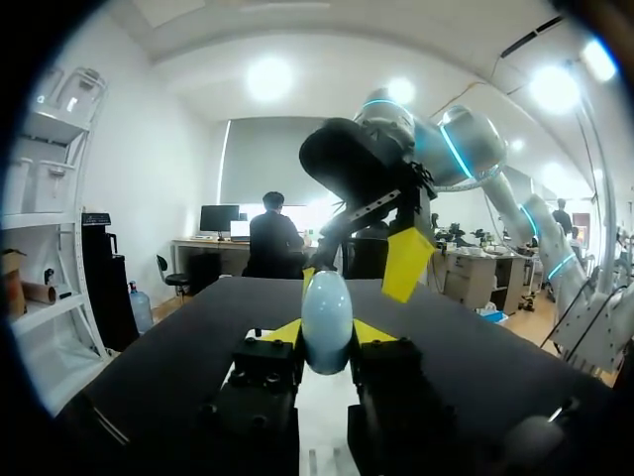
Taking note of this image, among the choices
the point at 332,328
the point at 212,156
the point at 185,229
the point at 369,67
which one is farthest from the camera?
the point at 212,156

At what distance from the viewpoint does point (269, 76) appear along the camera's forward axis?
163.9cm

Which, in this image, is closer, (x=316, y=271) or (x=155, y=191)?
(x=316, y=271)

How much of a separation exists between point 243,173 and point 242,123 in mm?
815

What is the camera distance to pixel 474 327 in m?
0.312

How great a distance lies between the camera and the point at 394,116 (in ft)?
0.718

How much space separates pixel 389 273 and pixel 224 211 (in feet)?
8.445

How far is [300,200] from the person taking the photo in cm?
266.3

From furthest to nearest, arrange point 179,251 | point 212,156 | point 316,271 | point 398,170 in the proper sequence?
point 212,156 → point 179,251 → point 316,271 → point 398,170

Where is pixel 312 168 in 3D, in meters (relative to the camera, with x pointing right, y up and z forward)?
(-0.013, 0.071, 0.191)

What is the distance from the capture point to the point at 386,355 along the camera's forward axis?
72 mm

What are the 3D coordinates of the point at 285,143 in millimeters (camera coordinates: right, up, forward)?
(-560, 1364, 2601)

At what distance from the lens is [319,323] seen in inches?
3.53

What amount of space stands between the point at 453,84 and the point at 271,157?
2462mm

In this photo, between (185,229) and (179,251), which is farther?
(185,229)

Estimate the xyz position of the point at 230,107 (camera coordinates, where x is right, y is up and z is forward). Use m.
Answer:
(-1.294, 1.815, 2.154)

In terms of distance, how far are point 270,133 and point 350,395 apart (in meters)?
3.050

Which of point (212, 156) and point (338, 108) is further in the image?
point (212, 156)

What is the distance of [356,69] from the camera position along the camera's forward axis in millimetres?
1543

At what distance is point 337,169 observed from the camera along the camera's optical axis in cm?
18.3

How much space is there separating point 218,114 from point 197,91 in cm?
64.5

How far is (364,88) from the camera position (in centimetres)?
186.4

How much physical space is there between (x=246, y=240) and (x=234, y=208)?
0.471m
